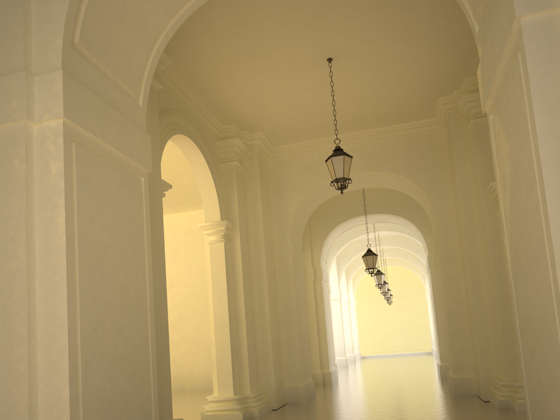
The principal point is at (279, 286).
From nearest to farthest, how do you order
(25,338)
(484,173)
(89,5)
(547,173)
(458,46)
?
(547,173) < (25,338) < (89,5) < (458,46) < (484,173)

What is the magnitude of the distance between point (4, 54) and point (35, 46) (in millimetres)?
271

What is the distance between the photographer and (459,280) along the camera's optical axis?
36.7ft

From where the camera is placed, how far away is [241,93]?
9.70 metres

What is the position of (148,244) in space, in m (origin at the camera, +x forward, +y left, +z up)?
(5.29, 1.45, 0.46)

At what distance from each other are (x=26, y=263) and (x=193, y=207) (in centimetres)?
1405

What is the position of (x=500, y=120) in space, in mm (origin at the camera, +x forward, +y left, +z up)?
(4054, -1868, 1408)

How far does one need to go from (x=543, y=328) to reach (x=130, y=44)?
4776mm

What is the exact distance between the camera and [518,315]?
416 centimetres

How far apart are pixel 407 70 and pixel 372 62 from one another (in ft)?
2.72

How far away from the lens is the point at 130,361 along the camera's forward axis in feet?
15.5

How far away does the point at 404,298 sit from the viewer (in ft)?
122

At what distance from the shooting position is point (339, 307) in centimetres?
2540

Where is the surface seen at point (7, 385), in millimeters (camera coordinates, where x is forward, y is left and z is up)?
(3868, 2197, -803)

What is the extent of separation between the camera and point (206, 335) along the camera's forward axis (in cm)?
1750

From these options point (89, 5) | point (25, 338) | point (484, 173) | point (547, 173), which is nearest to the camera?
point (547, 173)

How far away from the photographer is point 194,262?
17.9 m

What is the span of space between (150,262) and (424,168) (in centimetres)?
846

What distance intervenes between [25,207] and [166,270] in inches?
565

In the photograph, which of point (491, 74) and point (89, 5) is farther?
point (89, 5)

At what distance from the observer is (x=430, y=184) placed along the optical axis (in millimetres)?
11574

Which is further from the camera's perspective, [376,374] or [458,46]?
[376,374]

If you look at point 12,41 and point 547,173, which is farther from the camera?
point 12,41
